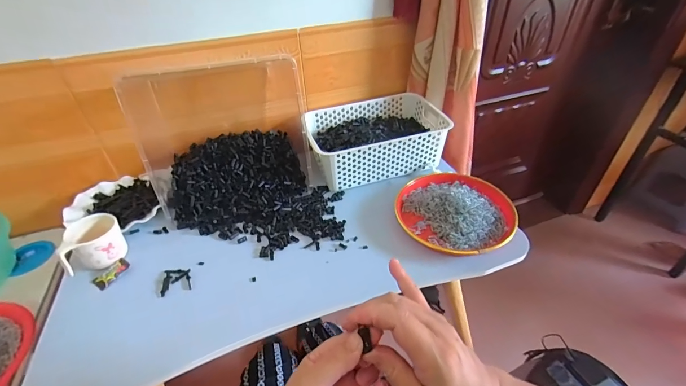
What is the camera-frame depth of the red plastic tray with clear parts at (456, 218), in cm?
64.4
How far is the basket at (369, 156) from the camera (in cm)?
78.7
